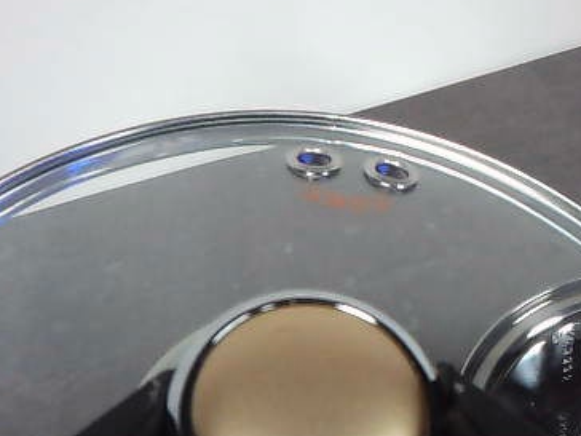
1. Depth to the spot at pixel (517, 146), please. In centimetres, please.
76.6 centimetres
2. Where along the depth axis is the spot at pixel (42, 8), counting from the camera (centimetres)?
72.4 centimetres
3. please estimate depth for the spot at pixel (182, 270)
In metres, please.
0.743 metres
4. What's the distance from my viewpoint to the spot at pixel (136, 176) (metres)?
0.909 metres
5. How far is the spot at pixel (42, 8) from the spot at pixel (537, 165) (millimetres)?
516 millimetres
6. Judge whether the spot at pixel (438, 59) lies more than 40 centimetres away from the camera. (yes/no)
yes
